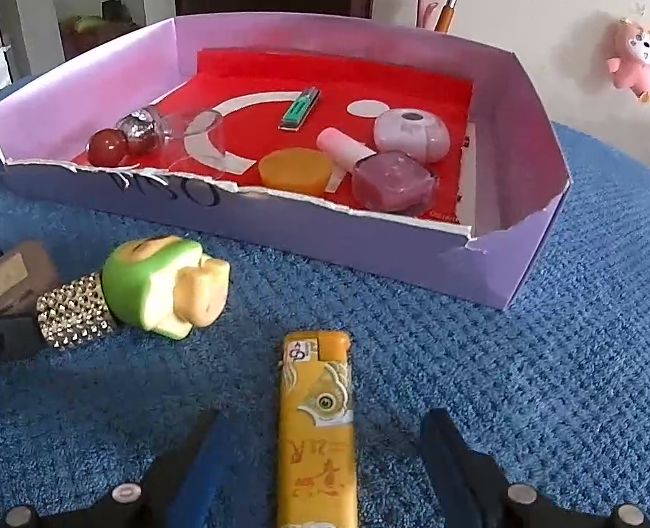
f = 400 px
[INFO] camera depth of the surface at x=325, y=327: 15.1 cm
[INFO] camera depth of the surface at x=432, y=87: 29.8 cm
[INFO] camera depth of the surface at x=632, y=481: 10.3 cm
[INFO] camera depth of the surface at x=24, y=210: 20.6 cm
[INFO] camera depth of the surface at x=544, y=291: 17.3 cm
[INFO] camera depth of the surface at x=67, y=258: 17.5 cm
